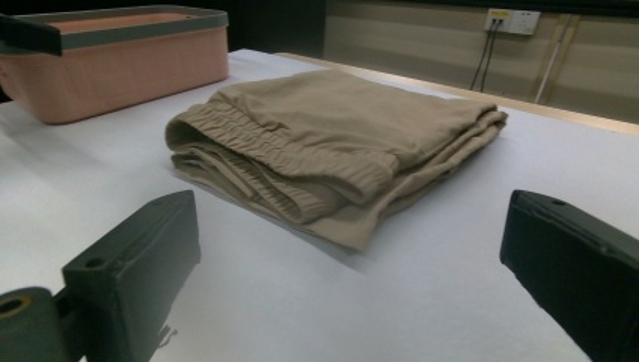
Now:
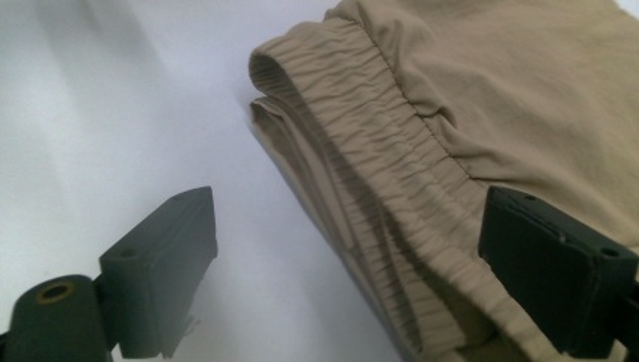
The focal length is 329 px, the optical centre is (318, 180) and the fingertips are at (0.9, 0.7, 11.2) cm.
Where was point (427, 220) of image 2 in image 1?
[286, 163]
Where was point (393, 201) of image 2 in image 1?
[263, 159]
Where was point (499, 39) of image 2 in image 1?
[305, 100]
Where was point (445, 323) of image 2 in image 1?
[308, 196]
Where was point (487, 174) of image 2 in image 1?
[312, 142]
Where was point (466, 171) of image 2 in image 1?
[301, 144]
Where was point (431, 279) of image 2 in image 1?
[295, 184]
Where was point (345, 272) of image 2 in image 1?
[254, 214]
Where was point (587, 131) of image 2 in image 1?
[361, 119]
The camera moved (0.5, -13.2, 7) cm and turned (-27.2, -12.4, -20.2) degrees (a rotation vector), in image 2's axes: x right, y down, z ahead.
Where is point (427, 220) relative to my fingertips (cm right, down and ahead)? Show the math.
Match in image 1: (286, 163)
Lens distortion: small
Without the rotation = (286, 163) rotated by (27.2, 12.4, 20.2) degrees = (398, -7)
Disparity in y = -7 - 220 = -227 px
Pixels from centre = -7 - 180 = -187 px
Depth = (focal length * move down - pixels from centre * move ahead) / disparity = (329 * (-13.2) - (-187) * 7) / (-227) = (-4342.8 - (-1309)) / (-227) = -3033.8 / (-227) = 13.4 cm
Right of the camera = (x - centre x) * depth / focal length = (427 - 318) * 13.4 / 329 = 4.4 cm
Down from the camera = (y - centre y) * depth / focal length = (220 - 180) * 13.4 / 329 = 1.6 cm
Offset = (right, down, depth) - fingertips = (4.4, 1.6, 13.4) - (0.9, 0.7, 11.2) = (3.5, 0.9, 2.2) cm
Between the fingers? no
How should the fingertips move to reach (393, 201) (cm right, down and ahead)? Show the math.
Match in image 1: (263, 159)
Lens distortion: small
Without the rotation = (263, 159) rotated by (27.2, 12.4, 20.2) degrees = (375, -21)
Disparity in y = -21 - 201 = -222 px
Pixels from centre = -21 - 180 = -201 px
Depth = (focal length * move down - pixels from centre * move ahead) / disparity = (329 * (-13.2) - (-201) * 7) / (-222) = (-4342.8 - (-1407)) / (-222) = -2935.8 / (-222) = 13.2 cm
Right of the camera = (x - centre x) * depth / focal length = (393 - 318) * 13.2 / 329 = 3.0 cm
Down from the camera = (y - centre y) * depth / focal length = (201 - 180) * 13.2 / 329 = 0.8 cm
Offset = (right, down, depth) - fingertips = (3.0, 0.8, 13.2) - (0.9, 0.7, 11.2) = (2.1, 0.1, 2.0) cm
Between the fingers? no
